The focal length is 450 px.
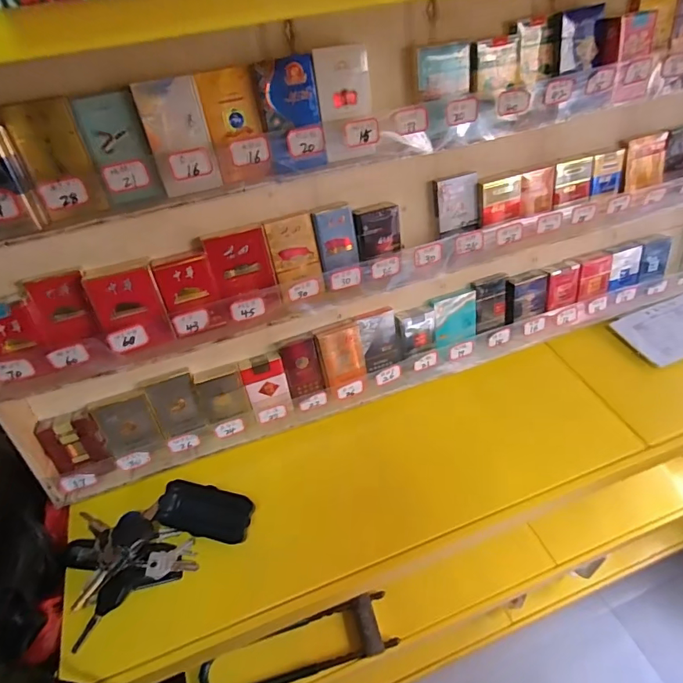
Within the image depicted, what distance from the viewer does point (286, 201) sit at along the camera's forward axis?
0.51 metres

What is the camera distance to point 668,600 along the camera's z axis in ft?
4.53

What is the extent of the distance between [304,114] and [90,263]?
26.7cm

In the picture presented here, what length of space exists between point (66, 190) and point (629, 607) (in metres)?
1.74

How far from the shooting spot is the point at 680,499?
94.7 centimetres

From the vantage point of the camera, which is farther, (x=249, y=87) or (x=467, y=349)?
(x=467, y=349)

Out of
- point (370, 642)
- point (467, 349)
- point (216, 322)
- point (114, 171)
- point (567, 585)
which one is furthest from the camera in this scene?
point (567, 585)

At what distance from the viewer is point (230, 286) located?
51.6 cm

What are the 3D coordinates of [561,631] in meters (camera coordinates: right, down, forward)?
(0.671, 0.882, 1.377)

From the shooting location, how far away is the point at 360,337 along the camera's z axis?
61.3 cm

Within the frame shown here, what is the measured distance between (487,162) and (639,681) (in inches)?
60.56

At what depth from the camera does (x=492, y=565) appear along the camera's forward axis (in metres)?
0.87

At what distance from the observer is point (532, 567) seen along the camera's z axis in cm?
89.3

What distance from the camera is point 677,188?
0.63 m

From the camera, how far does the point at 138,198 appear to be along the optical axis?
438 mm

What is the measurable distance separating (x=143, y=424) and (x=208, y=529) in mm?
167

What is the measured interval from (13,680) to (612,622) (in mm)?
1548

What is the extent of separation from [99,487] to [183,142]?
42.0 cm

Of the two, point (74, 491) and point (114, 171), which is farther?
point (74, 491)

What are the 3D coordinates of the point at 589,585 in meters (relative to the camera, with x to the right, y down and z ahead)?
(0.674, 0.663, 1.227)

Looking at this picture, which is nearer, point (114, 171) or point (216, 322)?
point (114, 171)

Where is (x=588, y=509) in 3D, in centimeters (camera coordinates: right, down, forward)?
(51.3, 34.8, 93.9)

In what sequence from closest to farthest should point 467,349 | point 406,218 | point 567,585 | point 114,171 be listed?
point 114,171 → point 406,218 → point 467,349 → point 567,585
